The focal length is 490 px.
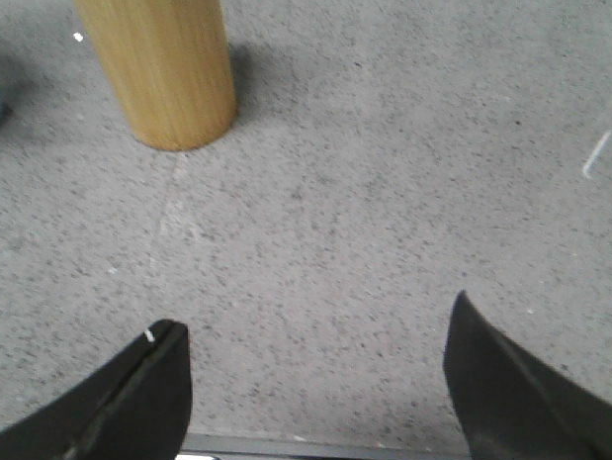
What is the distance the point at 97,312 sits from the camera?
0.28 m

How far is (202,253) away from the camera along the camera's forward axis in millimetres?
296

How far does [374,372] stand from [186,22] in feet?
0.69

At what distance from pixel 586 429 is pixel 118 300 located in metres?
0.26

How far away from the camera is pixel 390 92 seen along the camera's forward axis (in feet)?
1.20

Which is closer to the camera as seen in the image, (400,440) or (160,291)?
(400,440)

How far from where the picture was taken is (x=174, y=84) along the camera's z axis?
28.8 centimetres

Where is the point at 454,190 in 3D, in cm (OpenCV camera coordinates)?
(9.6, -2.6, 31.7)

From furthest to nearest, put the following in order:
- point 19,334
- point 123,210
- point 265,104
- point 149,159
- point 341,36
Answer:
1. point 341,36
2. point 265,104
3. point 149,159
4. point 123,210
5. point 19,334

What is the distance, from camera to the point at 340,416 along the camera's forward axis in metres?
0.25

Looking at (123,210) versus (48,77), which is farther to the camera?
(48,77)

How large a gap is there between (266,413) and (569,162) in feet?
0.82

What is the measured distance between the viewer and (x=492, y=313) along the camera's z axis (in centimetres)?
27.3

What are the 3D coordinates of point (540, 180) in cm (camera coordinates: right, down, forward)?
(15.3, -3.2, 32.0)

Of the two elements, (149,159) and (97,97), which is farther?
(97,97)

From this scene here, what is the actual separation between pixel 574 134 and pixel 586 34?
11.7cm

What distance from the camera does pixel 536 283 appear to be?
0.923 ft

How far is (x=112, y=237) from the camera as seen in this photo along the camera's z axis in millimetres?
303

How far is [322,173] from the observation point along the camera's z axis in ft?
1.07

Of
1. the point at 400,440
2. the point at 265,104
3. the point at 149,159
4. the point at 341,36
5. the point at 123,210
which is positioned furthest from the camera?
the point at 341,36

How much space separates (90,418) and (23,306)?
0.24m

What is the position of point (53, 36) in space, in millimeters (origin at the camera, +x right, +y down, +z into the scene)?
(-211, -163, 407)

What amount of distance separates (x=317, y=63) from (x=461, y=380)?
324mm
